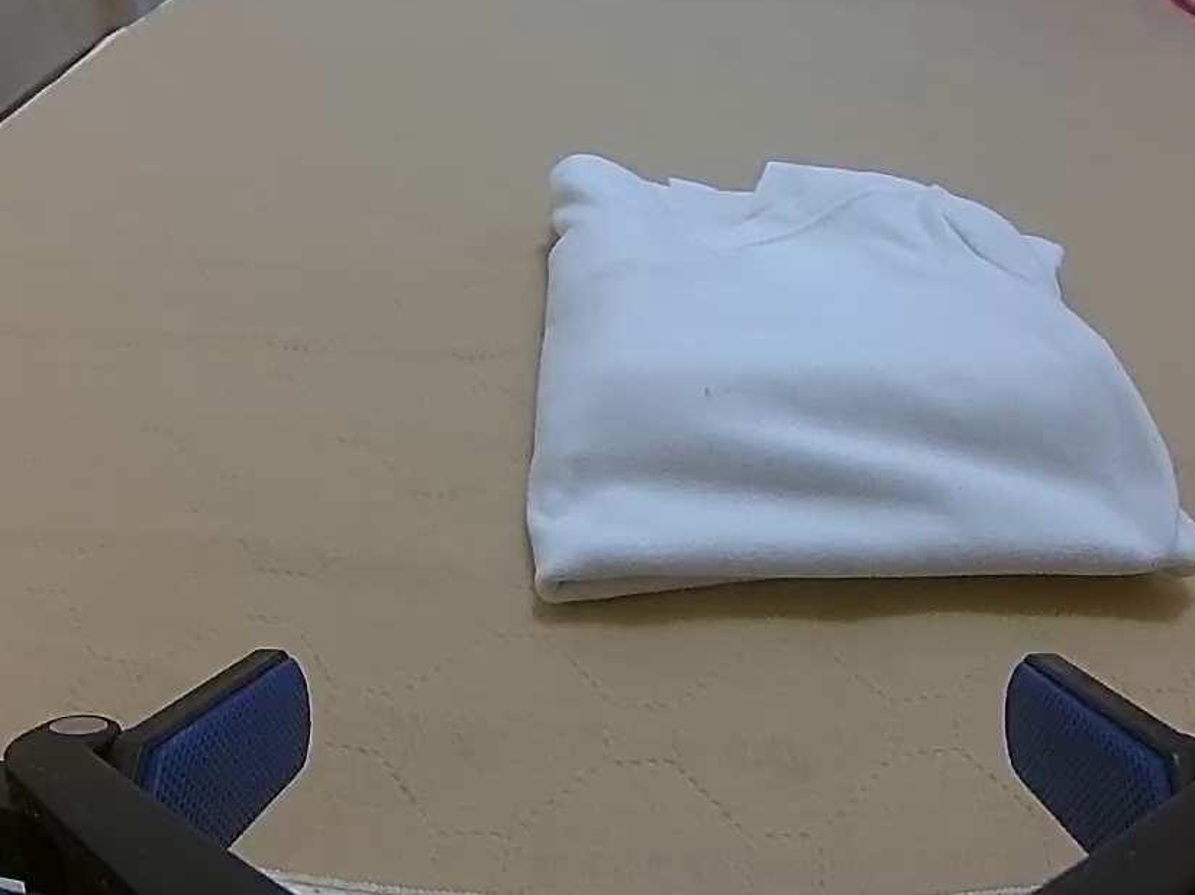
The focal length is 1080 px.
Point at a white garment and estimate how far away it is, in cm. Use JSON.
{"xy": [827, 372], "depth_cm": 38.3}
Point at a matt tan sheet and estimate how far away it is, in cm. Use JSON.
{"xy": [175, 385], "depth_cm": 45.1}
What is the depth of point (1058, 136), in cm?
77.1
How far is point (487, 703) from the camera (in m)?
0.325
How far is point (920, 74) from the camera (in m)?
0.860
